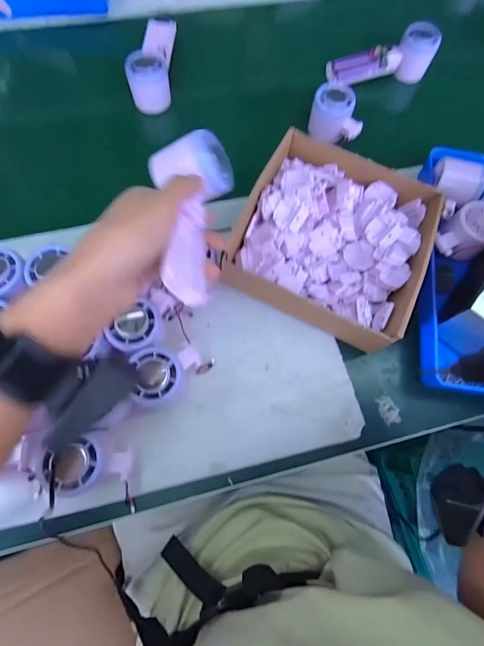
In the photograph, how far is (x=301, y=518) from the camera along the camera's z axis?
43.6 centimetres

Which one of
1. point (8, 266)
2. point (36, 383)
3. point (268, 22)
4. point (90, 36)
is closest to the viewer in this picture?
point (36, 383)

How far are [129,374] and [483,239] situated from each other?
40.9cm

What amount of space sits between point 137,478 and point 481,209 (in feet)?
1.59

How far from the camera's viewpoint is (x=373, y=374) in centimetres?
40.6

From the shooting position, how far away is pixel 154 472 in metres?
0.36

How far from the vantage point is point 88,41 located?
67.4 centimetres

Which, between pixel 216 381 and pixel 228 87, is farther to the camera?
pixel 228 87

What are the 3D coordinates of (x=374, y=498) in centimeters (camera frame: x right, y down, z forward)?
(18.4, 24.3, 49.4)

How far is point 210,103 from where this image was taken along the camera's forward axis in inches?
31.42

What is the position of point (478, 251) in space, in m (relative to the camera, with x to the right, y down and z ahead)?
(0.279, -0.084, 0.407)

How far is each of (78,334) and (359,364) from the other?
30.5 cm

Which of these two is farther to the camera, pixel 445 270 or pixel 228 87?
pixel 228 87

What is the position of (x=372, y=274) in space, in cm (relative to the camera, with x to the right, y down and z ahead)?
(15.0, -5.6, 39.8)

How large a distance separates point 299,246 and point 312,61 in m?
0.61

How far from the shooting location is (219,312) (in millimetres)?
412

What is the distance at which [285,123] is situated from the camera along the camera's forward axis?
821 mm

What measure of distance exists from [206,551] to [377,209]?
17.76 inches

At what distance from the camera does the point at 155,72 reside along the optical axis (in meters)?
0.47

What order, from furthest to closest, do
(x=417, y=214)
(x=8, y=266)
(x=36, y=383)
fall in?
(x=417, y=214) > (x=8, y=266) > (x=36, y=383)

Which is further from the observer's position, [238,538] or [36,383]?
[238,538]

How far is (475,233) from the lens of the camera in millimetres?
399

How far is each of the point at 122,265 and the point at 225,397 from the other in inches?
8.50
